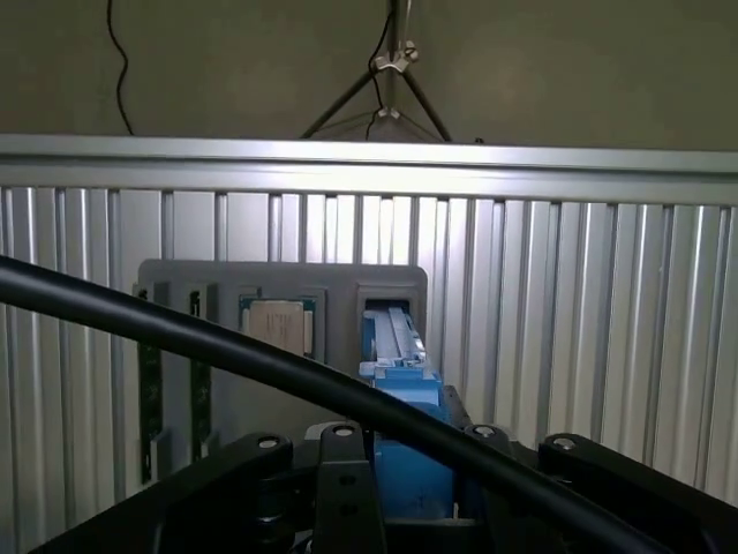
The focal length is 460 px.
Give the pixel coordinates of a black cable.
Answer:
(230,351)

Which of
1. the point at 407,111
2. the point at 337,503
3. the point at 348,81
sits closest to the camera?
the point at 337,503

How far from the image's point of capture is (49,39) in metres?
1.156

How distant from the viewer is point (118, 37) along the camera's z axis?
45.25 inches

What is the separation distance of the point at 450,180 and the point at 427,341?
0.116 metres

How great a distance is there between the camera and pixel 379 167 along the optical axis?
32.4 cm

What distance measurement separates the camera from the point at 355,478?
0.088m

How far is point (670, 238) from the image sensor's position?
0.324 m

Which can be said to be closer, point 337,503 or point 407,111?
point 337,503

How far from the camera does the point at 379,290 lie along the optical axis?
29.2 cm

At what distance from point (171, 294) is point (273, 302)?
76mm

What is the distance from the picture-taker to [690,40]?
3.819 ft

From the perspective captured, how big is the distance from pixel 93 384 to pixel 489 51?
1.185 m

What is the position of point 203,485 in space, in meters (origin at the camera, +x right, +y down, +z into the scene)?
(-0.031, 0.039, 0.086)

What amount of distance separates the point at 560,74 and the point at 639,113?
9.01 inches

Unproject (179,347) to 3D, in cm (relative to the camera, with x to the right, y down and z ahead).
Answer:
(-3.0, 1.1, 7.3)

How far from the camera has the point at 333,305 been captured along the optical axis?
0.320m

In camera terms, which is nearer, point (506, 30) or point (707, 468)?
point (707, 468)
